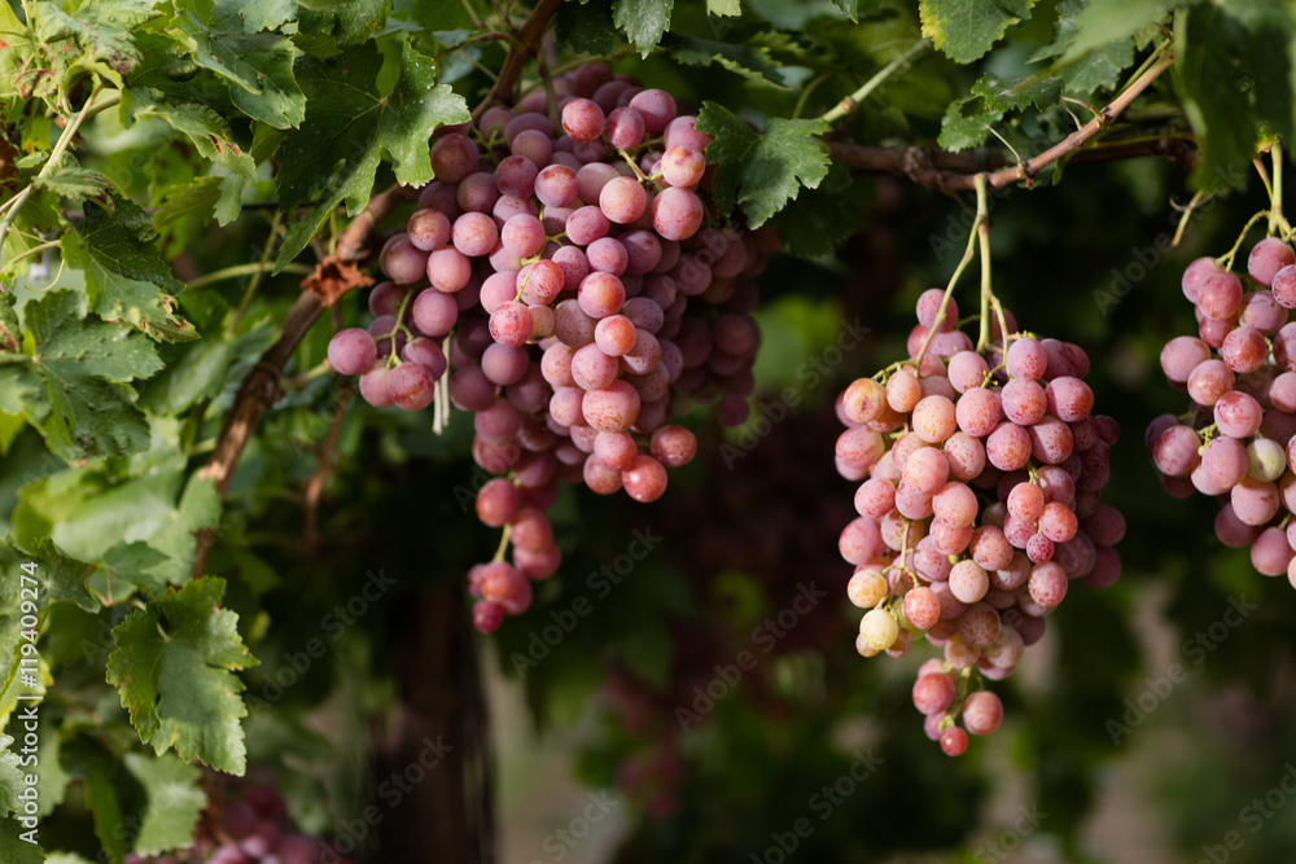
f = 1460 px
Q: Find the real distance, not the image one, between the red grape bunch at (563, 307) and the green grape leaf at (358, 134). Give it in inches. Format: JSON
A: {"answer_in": 5}
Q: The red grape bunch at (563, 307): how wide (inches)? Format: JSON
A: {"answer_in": 7}
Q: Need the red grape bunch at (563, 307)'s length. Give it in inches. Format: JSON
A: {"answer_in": 10}
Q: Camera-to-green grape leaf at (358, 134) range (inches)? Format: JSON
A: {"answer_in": 26}
